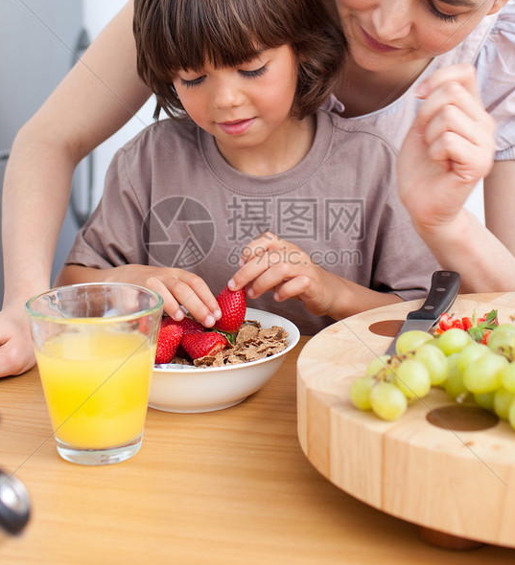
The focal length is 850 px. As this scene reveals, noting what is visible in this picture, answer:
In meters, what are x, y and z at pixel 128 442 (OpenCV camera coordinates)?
(-0.11, 0.13, 0.72)

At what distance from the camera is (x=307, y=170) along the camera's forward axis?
4.22 feet

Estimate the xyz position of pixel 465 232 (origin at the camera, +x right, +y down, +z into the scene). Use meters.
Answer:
(0.25, -0.06, 1.03)

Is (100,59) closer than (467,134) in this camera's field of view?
No

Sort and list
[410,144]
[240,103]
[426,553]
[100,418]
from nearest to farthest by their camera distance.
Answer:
[426,553], [100,418], [410,144], [240,103]

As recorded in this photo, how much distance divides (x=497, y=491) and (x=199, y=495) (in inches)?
9.1

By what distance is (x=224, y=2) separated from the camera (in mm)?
1027

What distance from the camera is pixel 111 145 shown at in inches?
111

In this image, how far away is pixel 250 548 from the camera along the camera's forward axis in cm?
60

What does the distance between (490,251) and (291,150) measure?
1.27 ft

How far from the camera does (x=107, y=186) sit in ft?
4.35

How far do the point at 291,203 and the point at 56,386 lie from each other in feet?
2.15

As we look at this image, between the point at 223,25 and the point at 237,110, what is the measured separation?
111 millimetres

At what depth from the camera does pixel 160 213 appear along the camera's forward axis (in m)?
1.30

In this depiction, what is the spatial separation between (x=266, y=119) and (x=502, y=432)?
65cm

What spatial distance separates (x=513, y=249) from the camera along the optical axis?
1.25m

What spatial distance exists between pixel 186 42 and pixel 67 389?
52 centimetres

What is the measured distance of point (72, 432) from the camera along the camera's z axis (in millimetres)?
714

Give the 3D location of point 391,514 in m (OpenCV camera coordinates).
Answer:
(0.10, 0.17, 0.62)

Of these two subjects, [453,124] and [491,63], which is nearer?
[453,124]

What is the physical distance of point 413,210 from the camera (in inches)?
38.2

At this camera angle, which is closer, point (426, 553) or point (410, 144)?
point (426, 553)

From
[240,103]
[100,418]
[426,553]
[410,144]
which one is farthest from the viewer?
[240,103]
